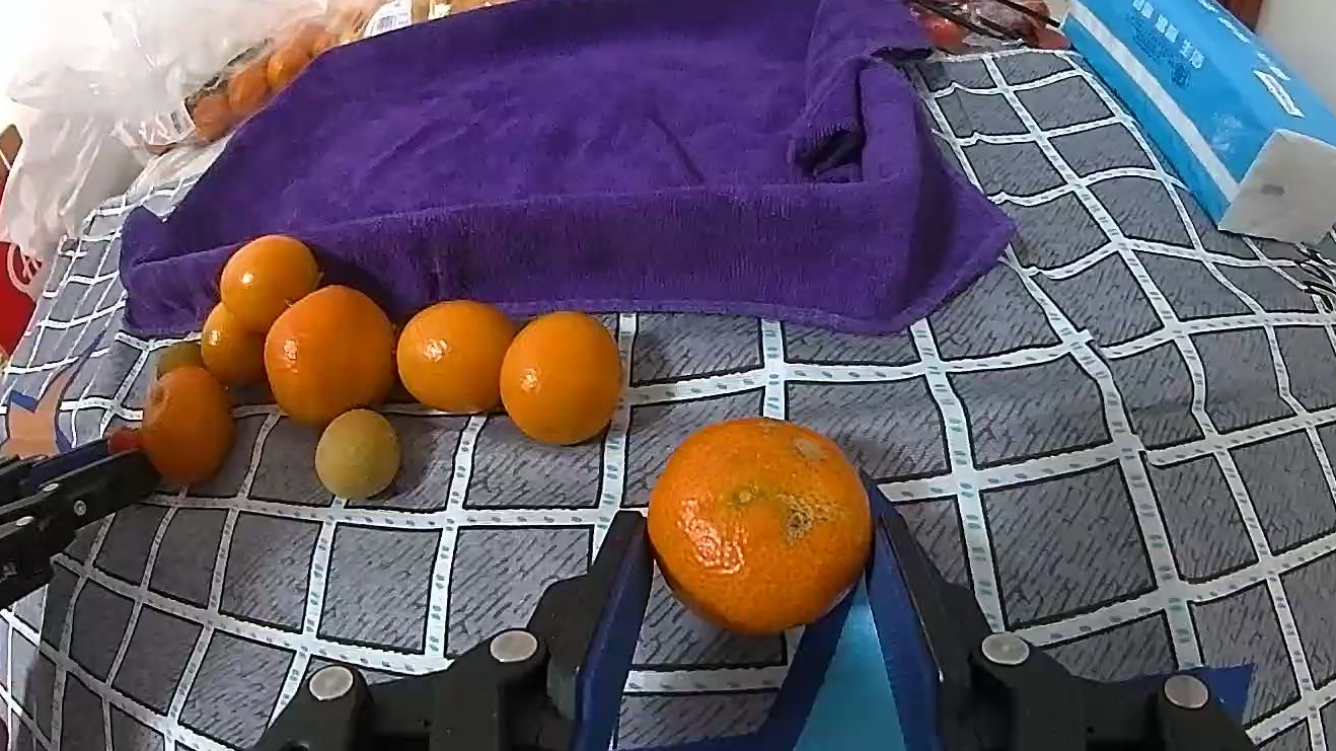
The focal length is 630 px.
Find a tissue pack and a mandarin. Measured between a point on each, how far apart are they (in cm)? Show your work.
Tissue pack: pixel (1203, 96), depth ≈ 18.4 cm
Mandarin: pixel (759, 525), depth ≈ 9.8 cm
Offset across the image ≈ 22.0 cm
Depth offset = 18.4 − 9.8 = 8.6 cm
Total distance = √(offset across the image² + depth offset²) = √(22.0² + 8.6²) = 23.6 cm
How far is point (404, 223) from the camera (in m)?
0.162
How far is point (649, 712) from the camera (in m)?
0.115
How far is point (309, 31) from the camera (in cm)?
35.4
